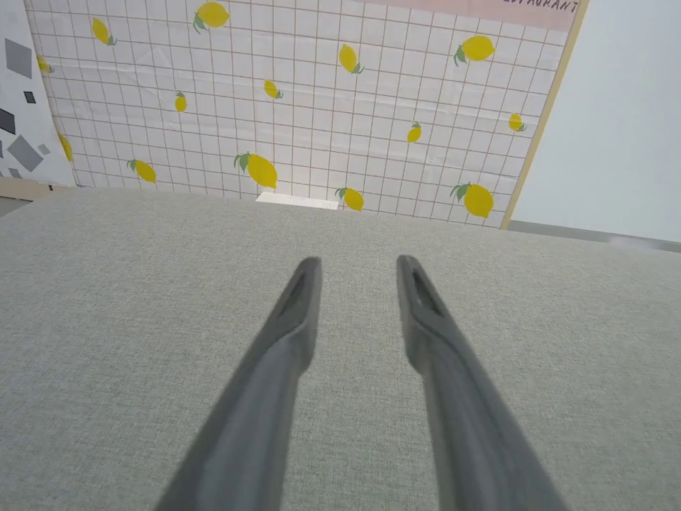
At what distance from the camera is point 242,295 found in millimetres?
278

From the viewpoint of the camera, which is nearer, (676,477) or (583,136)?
(676,477)

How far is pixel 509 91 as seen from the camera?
71.9 centimetres

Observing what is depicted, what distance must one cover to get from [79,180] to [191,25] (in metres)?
0.533

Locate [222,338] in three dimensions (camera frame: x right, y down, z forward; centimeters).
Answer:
(-8.1, 5.7, 24.2)

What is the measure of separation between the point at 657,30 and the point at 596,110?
0.208m

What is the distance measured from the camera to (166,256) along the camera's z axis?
0.314 metres

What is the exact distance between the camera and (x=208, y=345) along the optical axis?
237 mm

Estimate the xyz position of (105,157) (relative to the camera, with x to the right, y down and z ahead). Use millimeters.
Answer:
(-616, -257, 900)

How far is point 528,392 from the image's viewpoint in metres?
0.221

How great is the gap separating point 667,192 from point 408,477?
1.234m

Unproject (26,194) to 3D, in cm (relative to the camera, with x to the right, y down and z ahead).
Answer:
(-89.9, -17.5, 97.7)

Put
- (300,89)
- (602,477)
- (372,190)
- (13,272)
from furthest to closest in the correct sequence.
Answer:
(372,190)
(300,89)
(13,272)
(602,477)

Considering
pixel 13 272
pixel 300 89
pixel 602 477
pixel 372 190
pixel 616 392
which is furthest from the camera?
pixel 372 190

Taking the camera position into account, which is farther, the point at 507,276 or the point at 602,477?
the point at 507,276

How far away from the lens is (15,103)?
83.5cm

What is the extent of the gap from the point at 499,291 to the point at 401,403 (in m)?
0.153

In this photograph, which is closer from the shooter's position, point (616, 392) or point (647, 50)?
point (616, 392)

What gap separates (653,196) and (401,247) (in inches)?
41.72

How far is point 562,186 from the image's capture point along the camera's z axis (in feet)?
3.237

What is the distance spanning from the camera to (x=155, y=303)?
0.265 metres

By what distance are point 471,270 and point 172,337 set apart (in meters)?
0.258

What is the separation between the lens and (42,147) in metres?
0.897
